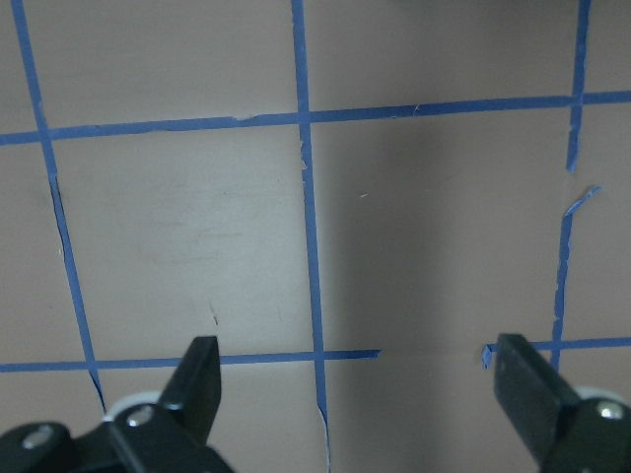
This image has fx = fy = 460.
Operator: How far does point x=476, y=296 lie from the point of view of this shot?
Robot: 452 mm
Operator: Camera-to-point x=241, y=333 range?
Robot: 466 mm
Operator: What's the z-distance of point x=287, y=242 from the camera?
Robot: 439 mm
Operator: How far into the scene is point x=358, y=289, counting from the camera?
Robot: 451 mm
